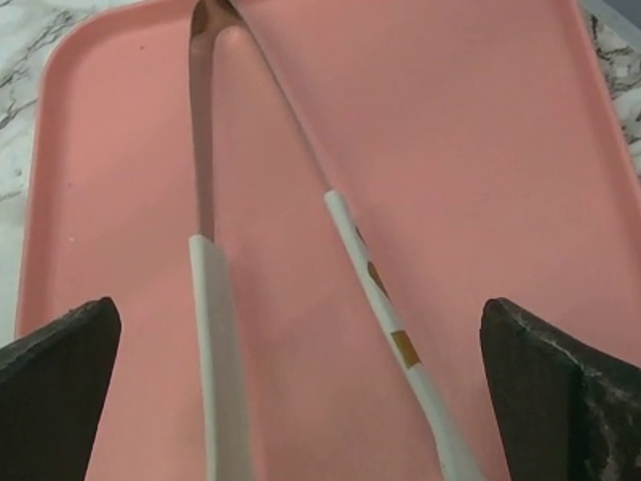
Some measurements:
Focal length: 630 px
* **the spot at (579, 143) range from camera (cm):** 22
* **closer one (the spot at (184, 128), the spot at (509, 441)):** spot at (509, 441)
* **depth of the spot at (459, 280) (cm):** 21
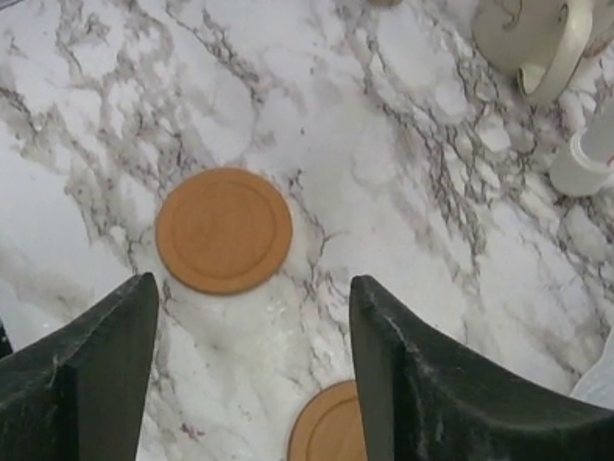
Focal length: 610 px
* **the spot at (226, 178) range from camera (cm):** 42
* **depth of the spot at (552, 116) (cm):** 46
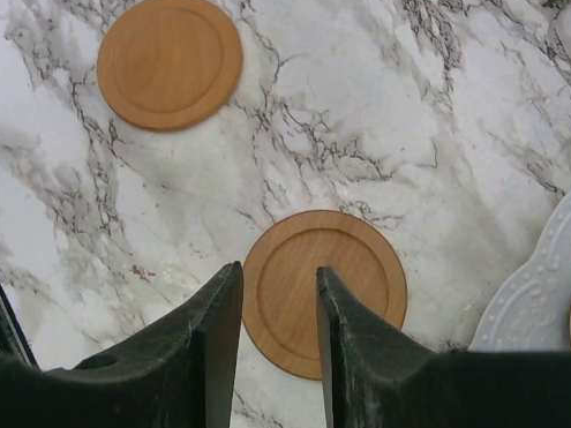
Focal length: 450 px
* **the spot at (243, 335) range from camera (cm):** 25
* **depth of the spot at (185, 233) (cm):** 26
